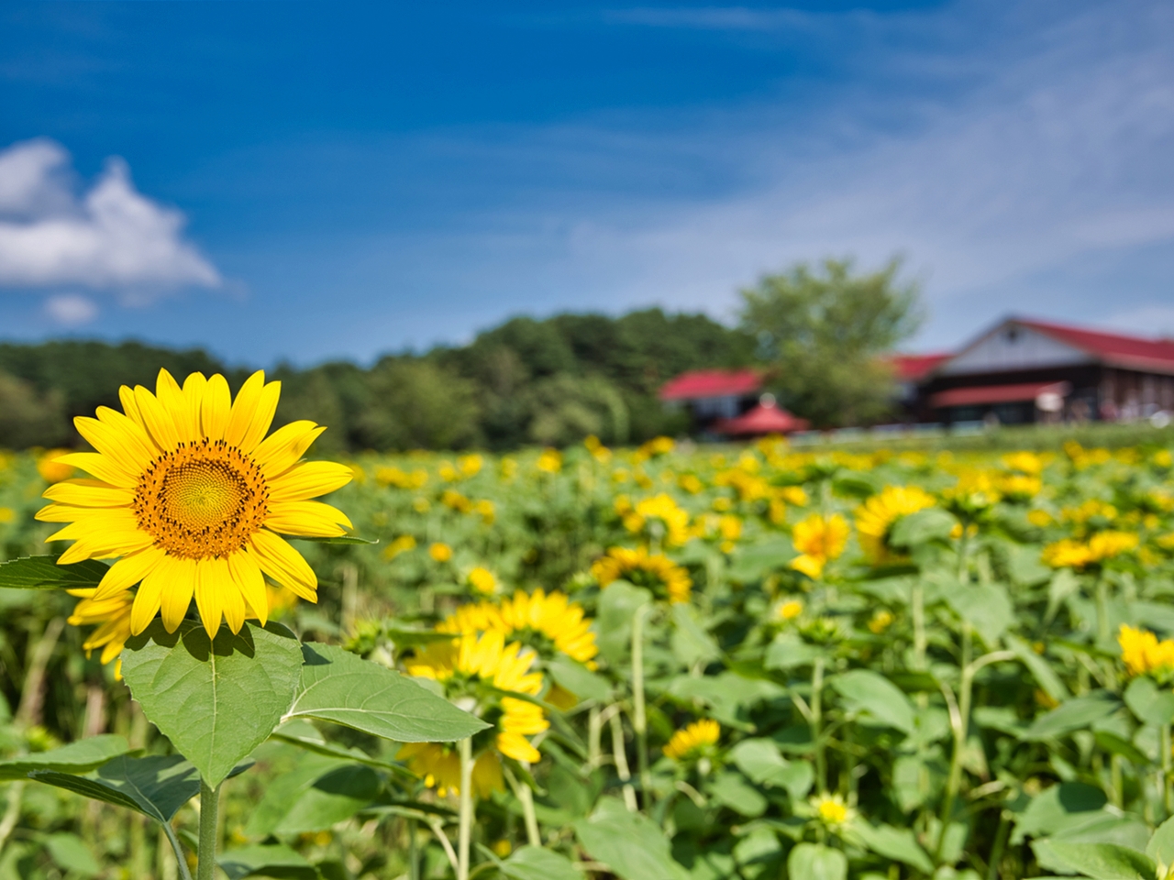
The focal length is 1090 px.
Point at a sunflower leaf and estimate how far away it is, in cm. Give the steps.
Location: (374, 700)
Endpoints: (302, 675), (482, 729)
Size in the image = sqrt((482 - 302)^2 + (729 - 675)^2) = 188 px
Physical size: about 9.1 cm
Distance from the camera = focal length * physical size / size in the image = 1090 * 9.1 / 188 = 52.8 cm
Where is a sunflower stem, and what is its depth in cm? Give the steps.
Location: (638, 702)
Endpoints: (636, 608), (646, 808)
Size in the image = sqrt((646 - 636)^2 + (808 - 608)^2) = 200 px
Physical size: about 17.4 cm
Distance from the camera = focal length * physical size / size in the image = 1090 * 17.4 / 200 = 94.8 cm
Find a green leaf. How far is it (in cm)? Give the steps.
Location: (137, 783)
Endpoints: (30, 778), (247, 769)
Size in the image = sqrt((247 - 30)^2 + (778 - 769)^2) = 217 px
Physical size: about 11.3 cm
Distance from the camera = focal length * physical size / size in the image = 1090 * 11.3 / 217 = 56.8 cm
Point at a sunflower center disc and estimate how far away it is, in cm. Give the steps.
Location: (201, 500)
Endpoints: (135, 511), (265, 489)
Size in the image = sqrt((265 - 135)^2 + (511 - 489)^2) = 132 px
Physical size: about 6.5 cm
Distance from the camera = focal length * physical size / size in the image = 1090 * 6.5 / 132 = 53.7 cm
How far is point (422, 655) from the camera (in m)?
0.729
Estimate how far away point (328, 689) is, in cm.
53.5
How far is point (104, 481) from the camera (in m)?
0.545
